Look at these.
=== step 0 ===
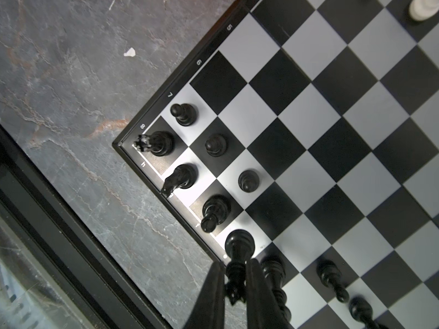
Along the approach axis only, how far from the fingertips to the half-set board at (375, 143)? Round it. 6 cm
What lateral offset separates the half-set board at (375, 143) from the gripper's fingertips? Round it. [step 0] Right by 10 cm
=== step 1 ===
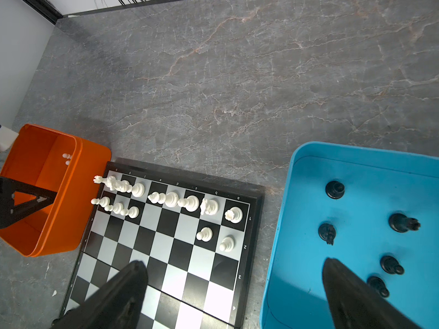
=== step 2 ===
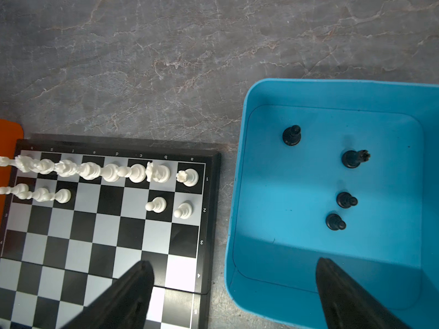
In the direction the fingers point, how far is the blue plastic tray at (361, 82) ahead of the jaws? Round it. 10 cm
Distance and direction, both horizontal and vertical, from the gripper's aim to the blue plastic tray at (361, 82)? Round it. Right by 11 cm and up by 7 cm
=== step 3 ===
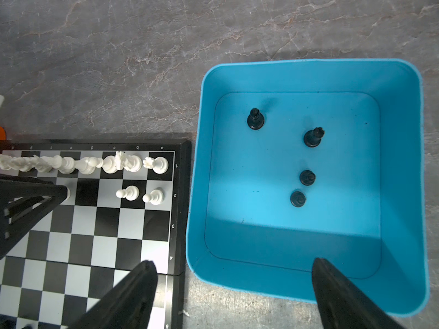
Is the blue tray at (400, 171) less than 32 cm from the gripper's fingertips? Yes
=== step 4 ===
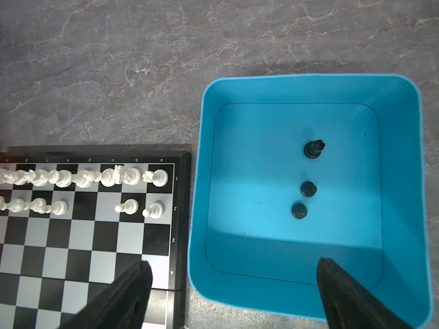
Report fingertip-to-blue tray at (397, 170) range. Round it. 17 cm
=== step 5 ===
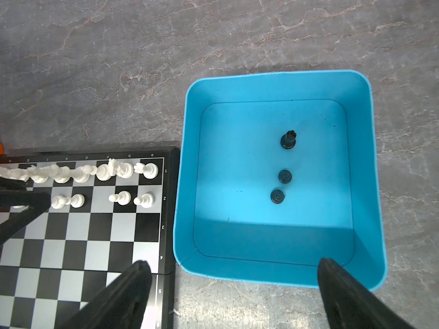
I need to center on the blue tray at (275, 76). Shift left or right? Right
